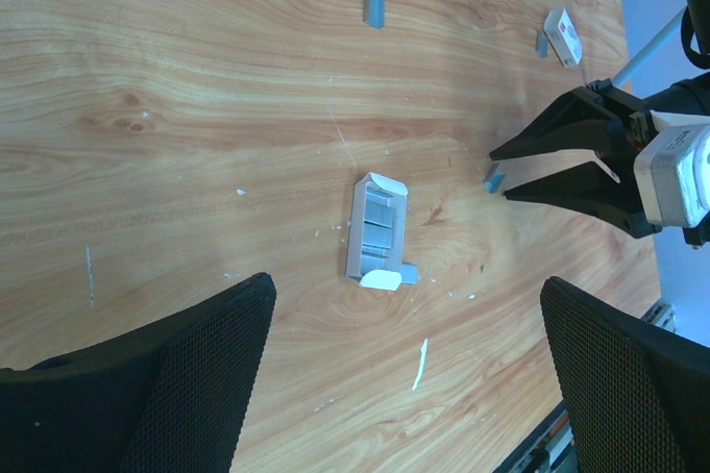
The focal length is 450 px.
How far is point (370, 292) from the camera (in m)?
0.270
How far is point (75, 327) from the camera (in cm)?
16.5
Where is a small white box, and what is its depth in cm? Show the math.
Position in the image: (561, 32)
Edge pixels: (550, 11), (577, 64)
Size in the image = sqrt((577 - 550)^2 + (64 - 11)^2) = 59 px
True size: about 6.3 cm
Depth = focal length * true size / size in the image = 450 * 6.3 / 59 = 48.1 cm
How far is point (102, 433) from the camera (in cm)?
6.7
